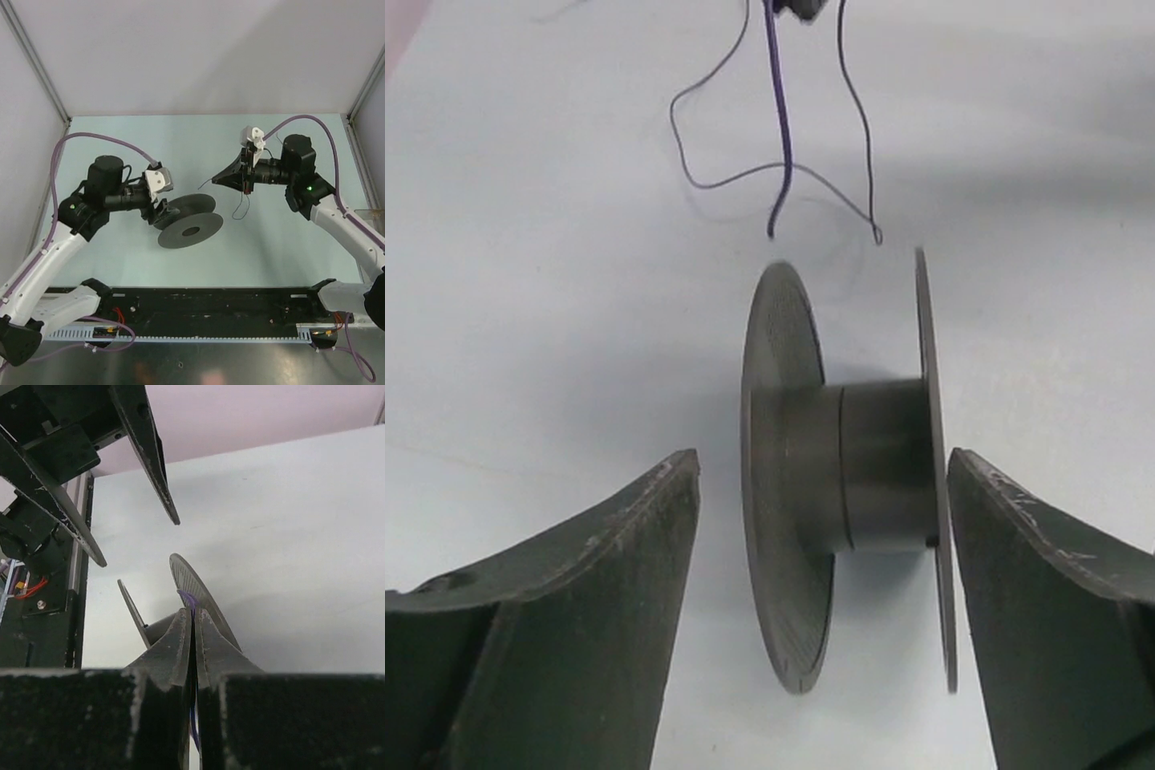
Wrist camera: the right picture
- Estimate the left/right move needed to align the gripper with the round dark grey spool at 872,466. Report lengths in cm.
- right 2.2 cm
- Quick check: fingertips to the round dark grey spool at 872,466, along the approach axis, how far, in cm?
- about 6.6 cm
